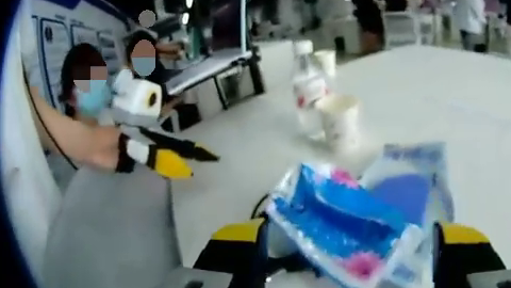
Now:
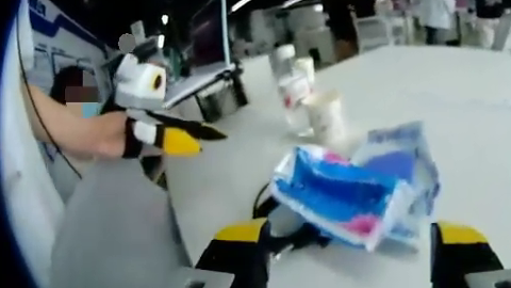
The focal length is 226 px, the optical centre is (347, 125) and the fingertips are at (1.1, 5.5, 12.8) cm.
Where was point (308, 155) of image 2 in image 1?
[312, 173]
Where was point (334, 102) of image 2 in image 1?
[351, 110]
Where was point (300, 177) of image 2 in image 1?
[302, 198]
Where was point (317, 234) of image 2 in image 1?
[313, 265]
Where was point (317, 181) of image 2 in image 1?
[320, 207]
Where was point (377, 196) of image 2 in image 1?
[383, 234]
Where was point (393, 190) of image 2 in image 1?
[401, 234]
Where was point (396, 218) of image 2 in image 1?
[400, 259]
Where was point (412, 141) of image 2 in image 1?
[431, 163]
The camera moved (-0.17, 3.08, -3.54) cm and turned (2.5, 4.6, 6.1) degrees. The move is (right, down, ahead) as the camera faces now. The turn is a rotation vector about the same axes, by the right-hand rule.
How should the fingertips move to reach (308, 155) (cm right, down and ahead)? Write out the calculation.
In image 1: (312, 173)
Lens distortion: small
Without the rotation = (312, 173) rotated by (-2.5, -4.6, -6.1) degrees = (299, 189)
Parallax in y = 189 - 155 = 34 px
Pixels from centre = 189 - 125 = 64 px
Depth = (focal length * move down - pixels from centre * move ahead) / parallax = (226 * 3.08 - 64 * (-3.54)) / 34 = (696.08 - (-226.56)) / 34 = 922.64 / 34 = 27.1 cm
Right of the camera: about -4.8 cm
Down from the camera: about 3.7 cm
Offset = (right, down, depth) - fingertips = (-4.8, 3.7, 27.1) - (1.1, 5.5, 12.8) = (-5.9, -1.8, 14.3) cm
Would closing now pinch that exact spot? no
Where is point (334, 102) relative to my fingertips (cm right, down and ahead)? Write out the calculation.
In image 1: (351, 110)
Lens distortion: small
Without the rotation = (351, 110) rotated by (-2.5, -4.6, -6.1) degrees = (332, 120)
Parallax in y = 120 - 102 = 18 px
Pixels from centre = 120 - 125 = -5 px
Depth = (focal length * move down - pixels from centre * move ahead) / parallax = (226 * 3.08 - (-5) * (-3.54)) / 18 = (696.08 - 17.7) / 18 = 678.38 / 18 = 37.7 cm
Right of the camera: about -2.1 cm
Down from the camera: about -3.7 cm
Offset = (right, down, depth) - fingertips = (-2.1, -3.7, 37.7) - (1.1, 5.5, 12.8) = (-3.2, -9.2, 24.9) cm
Would closing now pinch that exact spot? no
